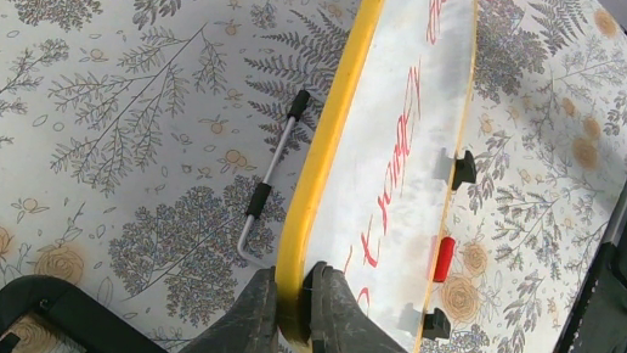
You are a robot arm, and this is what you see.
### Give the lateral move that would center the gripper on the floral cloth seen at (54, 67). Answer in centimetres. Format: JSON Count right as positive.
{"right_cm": -16.9}

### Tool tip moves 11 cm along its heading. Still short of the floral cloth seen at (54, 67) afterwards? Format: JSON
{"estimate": true}

